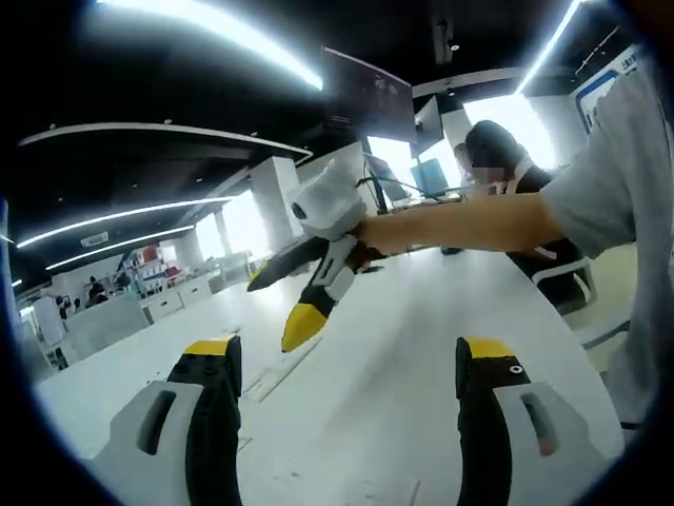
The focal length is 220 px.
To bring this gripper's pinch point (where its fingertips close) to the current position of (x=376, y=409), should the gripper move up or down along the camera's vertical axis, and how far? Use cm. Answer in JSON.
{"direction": "down", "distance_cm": 9.9}

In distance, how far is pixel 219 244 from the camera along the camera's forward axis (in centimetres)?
518.8

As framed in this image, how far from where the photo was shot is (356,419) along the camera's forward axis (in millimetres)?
157

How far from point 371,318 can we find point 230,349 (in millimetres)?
293

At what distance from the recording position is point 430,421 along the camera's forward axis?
13.1cm

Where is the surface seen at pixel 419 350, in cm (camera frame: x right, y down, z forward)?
(8.7, 12.3, 23.5)

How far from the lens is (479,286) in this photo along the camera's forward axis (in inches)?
13.21

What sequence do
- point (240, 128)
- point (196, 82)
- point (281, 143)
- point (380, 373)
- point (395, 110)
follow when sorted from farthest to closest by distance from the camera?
point (281, 143) → point (240, 128) → point (196, 82) → point (395, 110) → point (380, 373)

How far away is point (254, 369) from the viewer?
0.271 meters

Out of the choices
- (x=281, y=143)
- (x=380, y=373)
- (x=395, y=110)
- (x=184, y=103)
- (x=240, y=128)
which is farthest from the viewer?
(x=281, y=143)

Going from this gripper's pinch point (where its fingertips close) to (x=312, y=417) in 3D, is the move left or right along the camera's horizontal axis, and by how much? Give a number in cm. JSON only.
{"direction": "left", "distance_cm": 3.1}

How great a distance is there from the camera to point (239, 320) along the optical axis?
498 millimetres

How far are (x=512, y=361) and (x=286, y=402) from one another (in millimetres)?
223

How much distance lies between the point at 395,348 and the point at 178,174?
175.84 inches

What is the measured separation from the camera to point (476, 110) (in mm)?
3215

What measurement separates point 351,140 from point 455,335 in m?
4.825

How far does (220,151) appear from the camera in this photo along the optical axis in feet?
10.341

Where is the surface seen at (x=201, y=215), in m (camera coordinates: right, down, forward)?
(-3.883, -0.838, 5.042)

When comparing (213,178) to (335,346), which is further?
(213,178)

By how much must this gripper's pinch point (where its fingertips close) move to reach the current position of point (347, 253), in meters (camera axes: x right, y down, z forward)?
(0.003, -0.043, 0.115)

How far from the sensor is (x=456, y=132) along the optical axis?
11.478ft

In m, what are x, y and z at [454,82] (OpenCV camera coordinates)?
(2.013, -3.056, 2.957)

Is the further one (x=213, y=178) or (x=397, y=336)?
(x=213, y=178)

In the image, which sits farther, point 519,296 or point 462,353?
point 519,296

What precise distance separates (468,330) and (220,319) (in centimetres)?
60.3

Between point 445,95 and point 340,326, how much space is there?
471.6 centimetres

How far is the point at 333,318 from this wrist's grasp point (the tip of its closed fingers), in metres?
0.284
